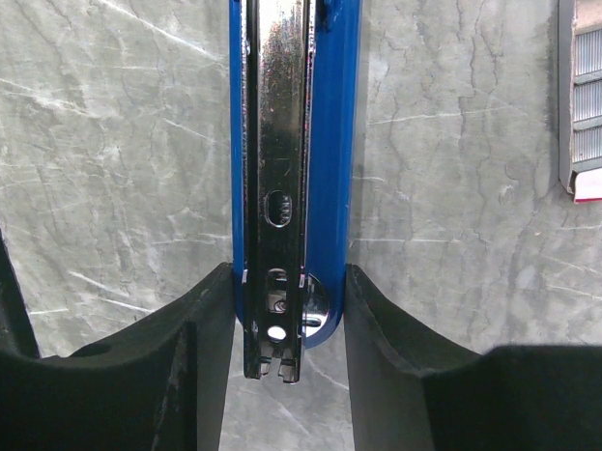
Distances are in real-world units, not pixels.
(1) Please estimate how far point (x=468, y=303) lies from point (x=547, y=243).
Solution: 34 mm
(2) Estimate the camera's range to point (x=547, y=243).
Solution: 140 mm
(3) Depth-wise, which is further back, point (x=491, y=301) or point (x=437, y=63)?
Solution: Point (x=491, y=301)
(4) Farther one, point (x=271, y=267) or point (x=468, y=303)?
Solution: Point (x=468, y=303)
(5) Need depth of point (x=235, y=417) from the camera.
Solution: 196 mm
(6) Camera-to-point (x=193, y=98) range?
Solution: 128 mm
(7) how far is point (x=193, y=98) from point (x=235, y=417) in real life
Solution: 145 mm
